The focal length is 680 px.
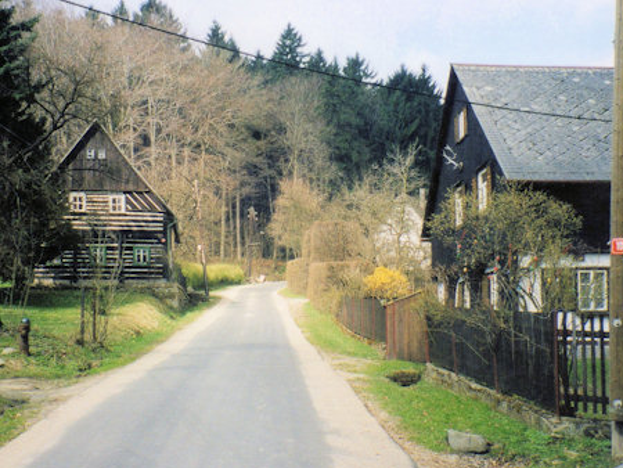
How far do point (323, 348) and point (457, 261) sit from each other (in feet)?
19.0

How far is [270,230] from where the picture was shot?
70963 millimetres

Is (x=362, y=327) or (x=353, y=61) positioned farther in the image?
(x=353, y=61)

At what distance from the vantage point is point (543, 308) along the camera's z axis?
1082 centimetres

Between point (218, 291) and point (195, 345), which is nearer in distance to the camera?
point (195, 345)

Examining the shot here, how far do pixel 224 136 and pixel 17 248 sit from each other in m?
37.6

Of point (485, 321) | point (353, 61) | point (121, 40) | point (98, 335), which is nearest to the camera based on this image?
point (485, 321)

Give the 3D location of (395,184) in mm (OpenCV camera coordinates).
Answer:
(5859, -3447, 47700)

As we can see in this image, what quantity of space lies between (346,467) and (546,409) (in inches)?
136

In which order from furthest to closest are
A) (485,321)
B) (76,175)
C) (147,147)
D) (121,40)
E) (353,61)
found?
(353,61) → (147,147) → (121,40) → (76,175) → (485,321)

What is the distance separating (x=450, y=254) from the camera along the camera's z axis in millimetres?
23173

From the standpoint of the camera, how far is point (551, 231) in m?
12.9

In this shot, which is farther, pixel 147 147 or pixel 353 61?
pixel 353 61

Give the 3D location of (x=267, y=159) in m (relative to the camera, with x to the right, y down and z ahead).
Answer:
(-4.47, -7.59, 69.59)

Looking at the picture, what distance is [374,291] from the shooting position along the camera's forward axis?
75.2 feet

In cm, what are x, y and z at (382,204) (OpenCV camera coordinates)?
(402, -169, 3849)

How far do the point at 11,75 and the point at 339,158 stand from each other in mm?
42802

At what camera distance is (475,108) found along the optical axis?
69.1 ft

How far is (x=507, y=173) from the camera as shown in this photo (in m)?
18.0

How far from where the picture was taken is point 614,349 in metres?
7.93

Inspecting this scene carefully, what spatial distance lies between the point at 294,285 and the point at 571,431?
42.3 m

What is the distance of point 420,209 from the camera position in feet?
156

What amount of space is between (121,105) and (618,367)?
4035 centimetres
